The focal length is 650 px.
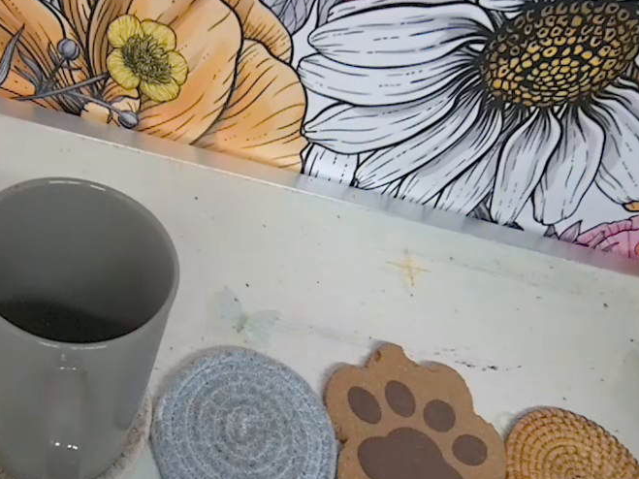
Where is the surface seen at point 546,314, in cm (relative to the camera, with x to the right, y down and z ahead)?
(17.0, 5.7, 52.4)

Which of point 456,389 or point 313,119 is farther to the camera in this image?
point 313,119

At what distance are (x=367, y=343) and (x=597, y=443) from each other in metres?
0.166

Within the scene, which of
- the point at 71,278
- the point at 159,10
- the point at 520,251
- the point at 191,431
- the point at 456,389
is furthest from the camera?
the point at 520,251

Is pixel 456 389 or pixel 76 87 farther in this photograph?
pixel 76 87

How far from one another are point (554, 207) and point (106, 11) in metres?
0.394

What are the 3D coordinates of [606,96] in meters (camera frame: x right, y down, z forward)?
(0.206, -0.092, 0.533)

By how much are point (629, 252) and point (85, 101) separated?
0.498 meters

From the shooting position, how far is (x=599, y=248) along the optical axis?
64.4cm

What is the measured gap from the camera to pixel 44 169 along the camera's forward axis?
0.432 m

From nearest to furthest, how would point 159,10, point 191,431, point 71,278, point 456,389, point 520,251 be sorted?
point 71,278 → point 191,431 → point 456,389 → point 159,10 → point 520,251

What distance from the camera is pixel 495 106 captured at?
533 millimetres

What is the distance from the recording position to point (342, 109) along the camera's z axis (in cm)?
52.4

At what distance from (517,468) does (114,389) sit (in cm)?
27.0

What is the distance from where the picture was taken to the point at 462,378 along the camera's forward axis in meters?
0.439

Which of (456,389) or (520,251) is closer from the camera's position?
(456,389)

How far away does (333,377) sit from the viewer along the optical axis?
398 millimetres

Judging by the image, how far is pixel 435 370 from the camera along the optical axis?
0.435 meters

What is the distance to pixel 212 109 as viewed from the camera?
0.515 meters

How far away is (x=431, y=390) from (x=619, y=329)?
20.5 centimetres

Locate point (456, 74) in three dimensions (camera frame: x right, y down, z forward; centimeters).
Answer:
(9.4, -10.6, 51.2)

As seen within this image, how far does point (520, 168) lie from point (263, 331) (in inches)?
10.89

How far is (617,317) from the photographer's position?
0.553 meters
